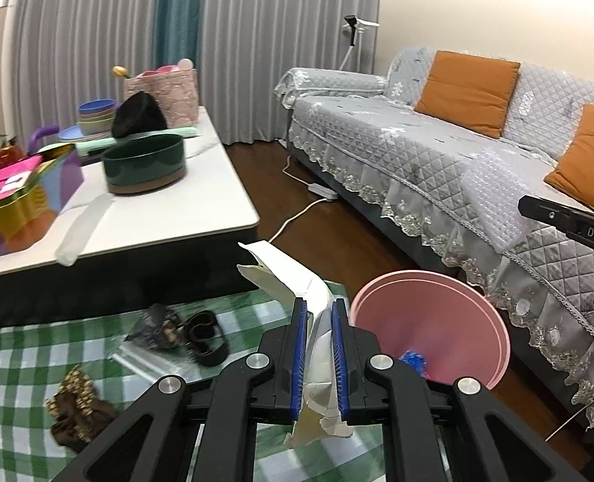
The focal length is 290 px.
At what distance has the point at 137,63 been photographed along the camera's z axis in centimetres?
145.8

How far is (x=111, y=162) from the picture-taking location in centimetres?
34.0

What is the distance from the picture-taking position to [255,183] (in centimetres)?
146.6

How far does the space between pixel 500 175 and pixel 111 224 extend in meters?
0.430

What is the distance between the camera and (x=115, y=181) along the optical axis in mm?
354

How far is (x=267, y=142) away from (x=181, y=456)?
7.439ft

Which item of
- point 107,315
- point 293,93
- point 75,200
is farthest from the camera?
point 293,93

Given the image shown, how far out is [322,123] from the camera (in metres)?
1.235

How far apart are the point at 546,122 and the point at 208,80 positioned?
2.061m

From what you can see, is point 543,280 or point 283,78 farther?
point 283,78

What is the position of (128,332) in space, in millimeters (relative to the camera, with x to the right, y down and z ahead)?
(-207, 111, 290)

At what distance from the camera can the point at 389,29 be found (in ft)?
5.595

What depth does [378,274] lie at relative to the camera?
0.880 m

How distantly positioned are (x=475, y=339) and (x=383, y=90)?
1773 millimetres

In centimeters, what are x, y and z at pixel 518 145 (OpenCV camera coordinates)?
(93.1, -40.8, 89.0)

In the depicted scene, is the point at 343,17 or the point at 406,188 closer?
the point at 406,188

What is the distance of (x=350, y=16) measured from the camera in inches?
63.12

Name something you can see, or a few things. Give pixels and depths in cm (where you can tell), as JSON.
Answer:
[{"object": "brown-gold wrapper", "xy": [77, 406]}, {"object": "green checked cloth", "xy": [19, 378]}, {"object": "bubble wrap", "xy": [501, 202], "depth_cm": 21.0}, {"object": "white coffee table", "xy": [172, 211], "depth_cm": 33.0}, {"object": "dark crumpled bag", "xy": [158, 327], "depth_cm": 27.4}, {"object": "pink bin", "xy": [432, 322], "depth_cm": 48.1}]
